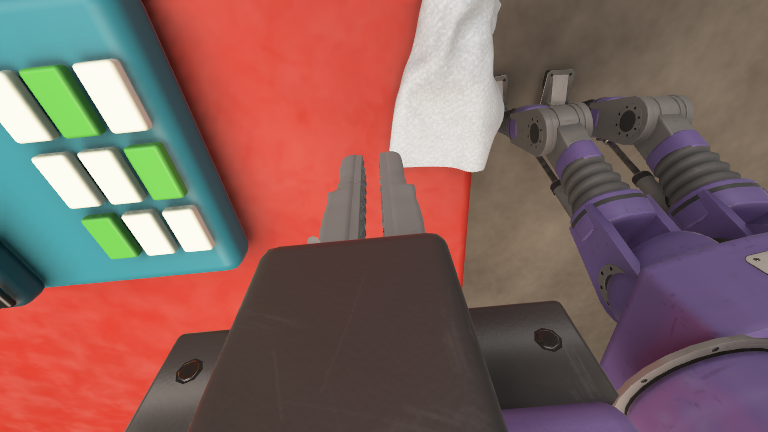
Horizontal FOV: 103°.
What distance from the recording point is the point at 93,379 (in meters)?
0.484

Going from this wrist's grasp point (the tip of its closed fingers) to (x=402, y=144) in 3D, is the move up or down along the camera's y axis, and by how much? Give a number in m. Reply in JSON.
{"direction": "up", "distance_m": 0.038}

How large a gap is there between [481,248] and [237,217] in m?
1.210

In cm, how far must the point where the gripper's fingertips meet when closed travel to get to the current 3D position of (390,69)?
12.2

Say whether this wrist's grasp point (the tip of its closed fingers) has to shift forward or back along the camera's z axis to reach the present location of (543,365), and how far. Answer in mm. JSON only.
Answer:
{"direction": "back", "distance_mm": 113}

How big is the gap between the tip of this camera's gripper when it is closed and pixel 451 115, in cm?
12.6

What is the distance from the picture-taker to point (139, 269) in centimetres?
29.8

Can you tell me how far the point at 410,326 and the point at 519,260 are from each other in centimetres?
152.4

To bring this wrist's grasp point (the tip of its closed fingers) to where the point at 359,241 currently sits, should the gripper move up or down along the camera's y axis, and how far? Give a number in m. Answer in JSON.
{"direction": "down", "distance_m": 0.030}

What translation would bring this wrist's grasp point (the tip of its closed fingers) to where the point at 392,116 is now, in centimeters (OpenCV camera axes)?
(1.4, -6.1, 10.2)

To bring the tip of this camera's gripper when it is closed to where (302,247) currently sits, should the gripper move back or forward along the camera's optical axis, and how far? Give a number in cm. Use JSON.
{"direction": "back", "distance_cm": 11.6}

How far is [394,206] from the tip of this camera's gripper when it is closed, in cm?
5.6

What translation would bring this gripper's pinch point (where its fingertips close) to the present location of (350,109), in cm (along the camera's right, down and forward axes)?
(-2.2, -6.5, 9.7)

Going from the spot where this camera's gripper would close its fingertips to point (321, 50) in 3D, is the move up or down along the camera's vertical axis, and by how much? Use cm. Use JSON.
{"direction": "up", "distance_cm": 10.2}

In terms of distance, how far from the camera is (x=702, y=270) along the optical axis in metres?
0.313

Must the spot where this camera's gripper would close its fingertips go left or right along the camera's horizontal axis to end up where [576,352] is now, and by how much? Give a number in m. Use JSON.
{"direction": "right", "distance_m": 0.040}

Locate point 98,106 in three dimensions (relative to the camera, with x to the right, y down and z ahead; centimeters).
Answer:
(-18.8, -7.2, 20.2)

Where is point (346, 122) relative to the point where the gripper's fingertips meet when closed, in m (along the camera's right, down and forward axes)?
(-0.027, -0.056, 0.103)

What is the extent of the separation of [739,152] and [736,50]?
0.415 meters

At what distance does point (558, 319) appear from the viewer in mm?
60
